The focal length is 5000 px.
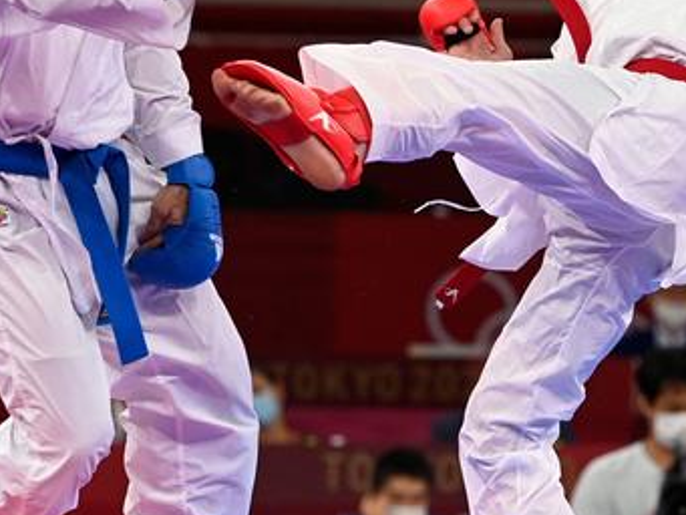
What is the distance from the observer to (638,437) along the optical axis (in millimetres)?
17162

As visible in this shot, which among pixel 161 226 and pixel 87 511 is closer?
pixel 161 226

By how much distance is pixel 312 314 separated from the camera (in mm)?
19134

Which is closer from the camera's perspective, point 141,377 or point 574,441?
point 141,377

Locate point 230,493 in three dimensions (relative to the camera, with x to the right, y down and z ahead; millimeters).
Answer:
(-212, 446, 9436)

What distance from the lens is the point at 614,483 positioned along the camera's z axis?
14.4m

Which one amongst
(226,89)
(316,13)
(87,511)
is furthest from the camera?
(316,13)

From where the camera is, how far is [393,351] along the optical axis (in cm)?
1922

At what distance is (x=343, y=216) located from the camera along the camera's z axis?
19036 millimetres

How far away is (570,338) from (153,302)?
882 millimetres

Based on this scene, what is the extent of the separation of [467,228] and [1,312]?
1037 centimetres

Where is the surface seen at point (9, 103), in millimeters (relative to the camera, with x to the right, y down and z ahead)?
(-583, -269, 8731)

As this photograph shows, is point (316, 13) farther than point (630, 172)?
Yes

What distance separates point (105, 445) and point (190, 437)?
1.42 feet

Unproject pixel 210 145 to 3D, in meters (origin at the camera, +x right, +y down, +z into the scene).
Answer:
(-0.52, -0.44, 19.67)

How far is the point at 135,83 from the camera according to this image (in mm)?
9323

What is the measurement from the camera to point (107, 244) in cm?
889

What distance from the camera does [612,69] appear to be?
945 centimetres

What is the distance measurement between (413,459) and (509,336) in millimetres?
5624

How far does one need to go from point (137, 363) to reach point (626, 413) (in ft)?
29.0

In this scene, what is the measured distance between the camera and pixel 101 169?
904cm

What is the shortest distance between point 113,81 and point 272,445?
6.82 meters

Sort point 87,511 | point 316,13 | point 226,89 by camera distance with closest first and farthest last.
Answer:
1. point 226,89
2. point 87,511
3. point 316,13
